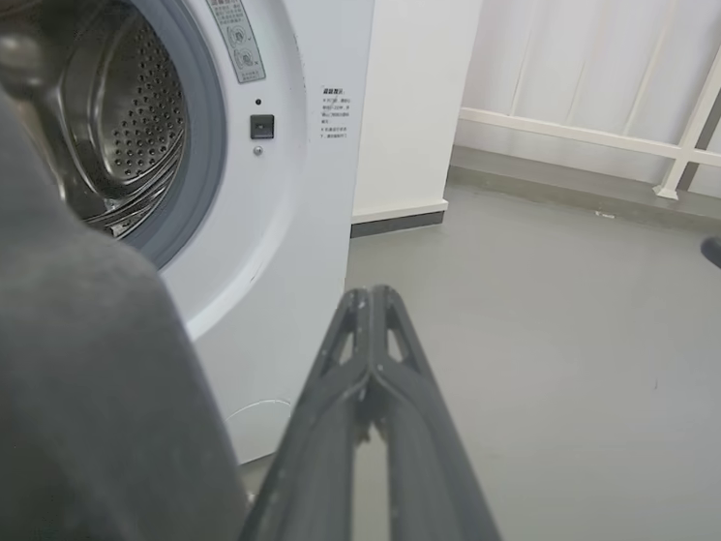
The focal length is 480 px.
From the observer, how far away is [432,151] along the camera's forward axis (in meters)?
1.258

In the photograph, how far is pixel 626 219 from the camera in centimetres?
153.5

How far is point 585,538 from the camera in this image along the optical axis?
623 mm

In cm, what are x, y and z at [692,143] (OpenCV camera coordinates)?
(115.5, -44.2, 158.1)

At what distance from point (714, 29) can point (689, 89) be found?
0.190 metres

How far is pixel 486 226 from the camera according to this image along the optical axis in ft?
4.567

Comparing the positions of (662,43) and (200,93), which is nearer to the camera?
(200,93)

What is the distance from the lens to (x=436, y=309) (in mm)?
1035

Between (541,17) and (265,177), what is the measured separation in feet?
4.956

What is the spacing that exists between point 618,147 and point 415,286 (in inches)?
44.06

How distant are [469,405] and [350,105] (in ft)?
1.866

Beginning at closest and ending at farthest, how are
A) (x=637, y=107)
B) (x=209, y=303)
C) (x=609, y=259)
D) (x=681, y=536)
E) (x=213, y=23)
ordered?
1. (x=213, y=23)
2. (x=209, y=303)
3. (x=681, y=536)
4. (x=609, y=259)
5. (x=637, y=107)

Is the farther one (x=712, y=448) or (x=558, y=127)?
(x=558, y=127)

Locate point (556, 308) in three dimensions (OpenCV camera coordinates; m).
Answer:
(0.452, 0.088, 1.073)

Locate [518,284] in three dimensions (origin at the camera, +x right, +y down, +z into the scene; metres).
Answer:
(0.385, 0.034, 1.145)

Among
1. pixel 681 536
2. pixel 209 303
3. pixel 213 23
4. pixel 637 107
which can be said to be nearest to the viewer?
pixel 213 23

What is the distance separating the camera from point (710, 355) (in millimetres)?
968

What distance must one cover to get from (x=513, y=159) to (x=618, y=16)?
1.884ft

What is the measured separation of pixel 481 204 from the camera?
4.982ft

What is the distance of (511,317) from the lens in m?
1.027

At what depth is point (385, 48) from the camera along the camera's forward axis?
3.441 ft

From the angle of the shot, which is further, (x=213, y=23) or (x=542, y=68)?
(x=542, y=68)

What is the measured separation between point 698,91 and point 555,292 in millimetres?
1018
